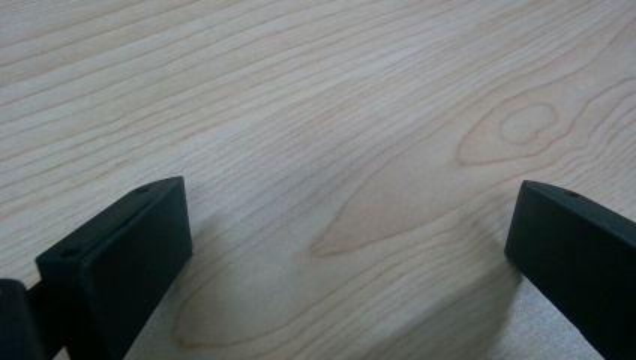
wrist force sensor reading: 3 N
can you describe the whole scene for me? two black gripper fingers reach in from the lower left and right edges over a pale surface with a wood-grain pattern. there are no loose objects in view, just the grain and some soft shadows near the fingers.
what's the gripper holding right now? it isn't holding anything.
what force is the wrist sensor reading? the wrist force sensor reads 3 N.
How distant is the spot at (236,102) from the spot at (449,189) (m)? 0.080
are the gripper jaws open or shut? wide open
What distance separates the spot at (51,231) from the table at (300,90) (m)? 0.092
